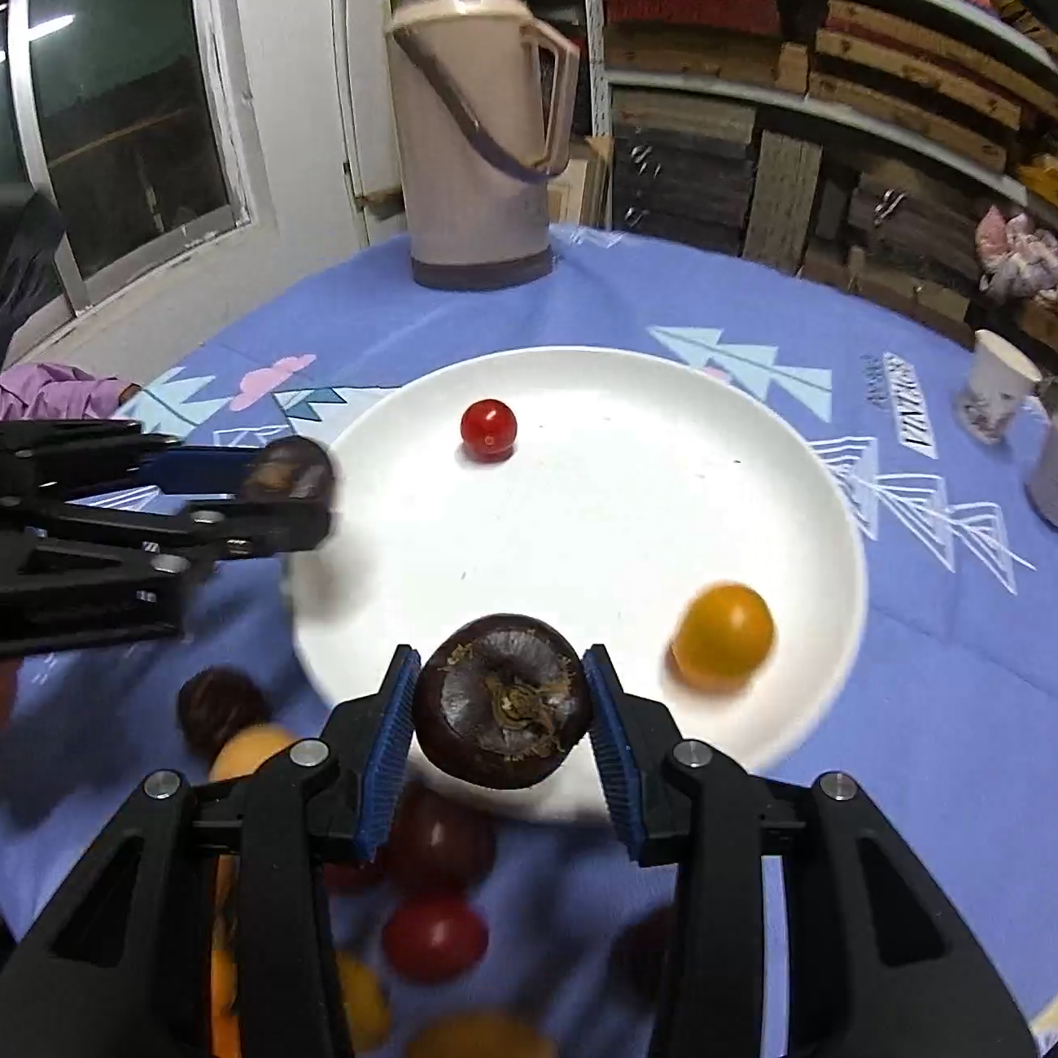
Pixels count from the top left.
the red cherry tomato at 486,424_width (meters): 0.030
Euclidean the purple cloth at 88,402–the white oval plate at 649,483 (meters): 0.879
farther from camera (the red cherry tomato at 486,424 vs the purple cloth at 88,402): purple cloth
